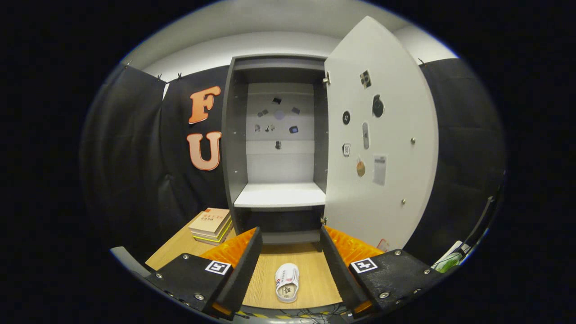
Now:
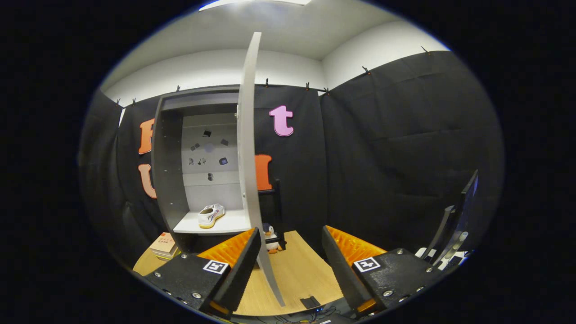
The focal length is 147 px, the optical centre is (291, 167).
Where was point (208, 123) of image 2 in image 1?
[278, 91]
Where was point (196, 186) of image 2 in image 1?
[261, 155]
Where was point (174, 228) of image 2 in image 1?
[235, 201]
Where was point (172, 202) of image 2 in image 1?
[237, 170]
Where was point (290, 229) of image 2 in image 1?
hidden
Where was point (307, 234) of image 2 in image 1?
hidden
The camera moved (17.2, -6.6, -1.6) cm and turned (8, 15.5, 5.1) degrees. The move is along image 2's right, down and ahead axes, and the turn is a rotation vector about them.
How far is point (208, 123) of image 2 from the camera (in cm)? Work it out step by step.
Same point in image 1: (278, 91)
Lens distortion: too large to triangulate
Depth ≈ 68.8 cm
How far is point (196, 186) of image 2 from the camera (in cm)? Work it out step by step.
Same point in image 1: (261, 155)
Lens distortion: too large to triangulate
Depth ≈ 67.0 cm
